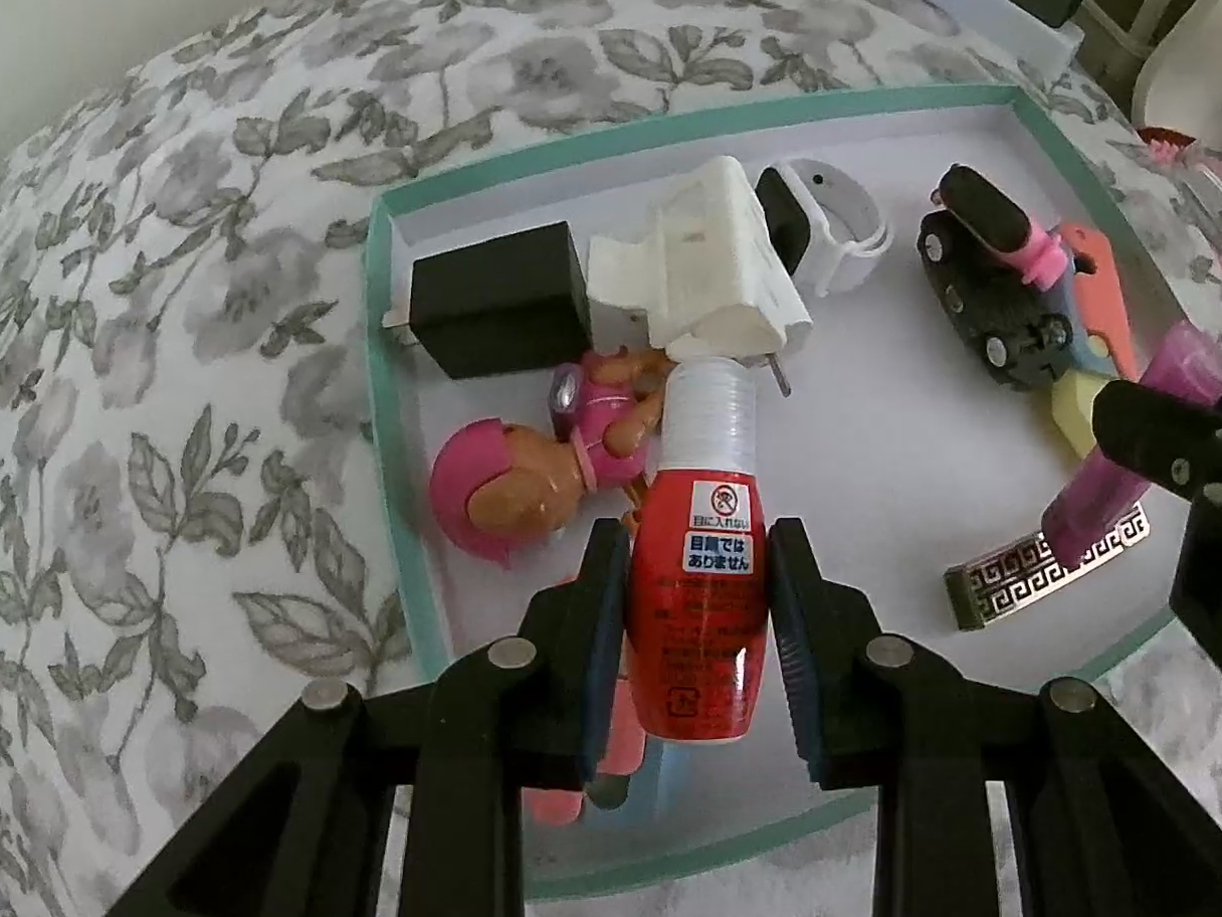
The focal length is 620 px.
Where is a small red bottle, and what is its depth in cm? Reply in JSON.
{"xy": [695, 589], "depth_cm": 10.5}
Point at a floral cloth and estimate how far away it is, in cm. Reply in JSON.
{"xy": [210, 489], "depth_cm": 18.0}
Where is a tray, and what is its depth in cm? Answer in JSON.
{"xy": [880, 375], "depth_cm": 20.5}
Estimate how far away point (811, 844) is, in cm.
14.2
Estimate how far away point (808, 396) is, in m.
0.201
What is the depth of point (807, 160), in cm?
22.4
